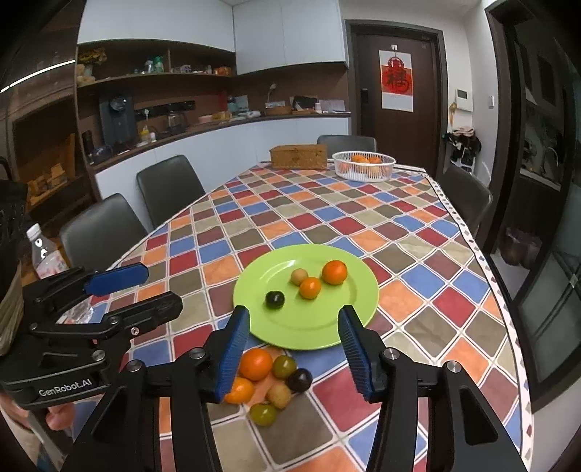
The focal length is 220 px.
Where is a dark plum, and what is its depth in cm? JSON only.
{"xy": [275, 300], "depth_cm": 30.9}
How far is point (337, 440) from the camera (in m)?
0.163
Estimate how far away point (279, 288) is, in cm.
35.3
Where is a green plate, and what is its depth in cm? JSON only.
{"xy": [327, 327], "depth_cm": 27.9}
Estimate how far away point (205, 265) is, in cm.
42.6
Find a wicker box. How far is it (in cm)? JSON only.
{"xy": [299, 156], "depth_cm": 92.9}
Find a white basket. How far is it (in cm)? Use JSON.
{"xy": [364, 165], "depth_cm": 75.9}
